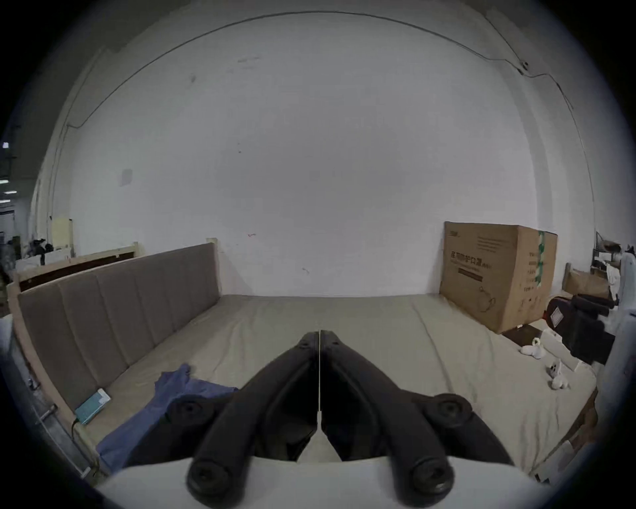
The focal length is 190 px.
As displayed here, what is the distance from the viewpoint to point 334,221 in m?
1.081

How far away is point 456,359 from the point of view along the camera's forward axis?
0.476 m

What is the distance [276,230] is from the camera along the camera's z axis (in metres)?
1.098

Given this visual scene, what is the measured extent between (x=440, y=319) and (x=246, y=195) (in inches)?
50.50

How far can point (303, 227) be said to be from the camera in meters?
1.091

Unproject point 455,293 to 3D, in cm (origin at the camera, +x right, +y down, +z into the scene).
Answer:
(84.3, 23.6, 94.6)

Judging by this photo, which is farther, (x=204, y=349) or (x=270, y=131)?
(x=270, y=131)

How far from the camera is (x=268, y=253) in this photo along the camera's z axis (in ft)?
3.681

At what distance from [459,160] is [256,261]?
1.538 m

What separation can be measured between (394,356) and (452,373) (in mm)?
216

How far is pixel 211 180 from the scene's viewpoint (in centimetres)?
105.0

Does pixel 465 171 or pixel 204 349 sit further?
pixel 465 171

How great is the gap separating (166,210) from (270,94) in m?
1.115

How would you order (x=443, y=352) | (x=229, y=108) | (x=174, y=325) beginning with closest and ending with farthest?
(x=443, y=352)
(x=174, y=325)
(x=229, y=108)

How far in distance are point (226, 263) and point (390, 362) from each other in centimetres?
107.6

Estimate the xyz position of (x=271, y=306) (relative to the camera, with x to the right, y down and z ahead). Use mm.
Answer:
(-257, 282, 1000)

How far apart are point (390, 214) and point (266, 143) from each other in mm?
870

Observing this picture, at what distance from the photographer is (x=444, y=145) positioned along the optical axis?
0.945 metres

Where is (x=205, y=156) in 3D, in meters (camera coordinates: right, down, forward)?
(-0.764, -0.668, 1.020)

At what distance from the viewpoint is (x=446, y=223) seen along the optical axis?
1.057m

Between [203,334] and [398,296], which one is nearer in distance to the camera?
[203,334]

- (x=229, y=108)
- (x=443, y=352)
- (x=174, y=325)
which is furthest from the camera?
(x=229, y=108)

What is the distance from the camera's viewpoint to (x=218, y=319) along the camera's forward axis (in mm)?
804
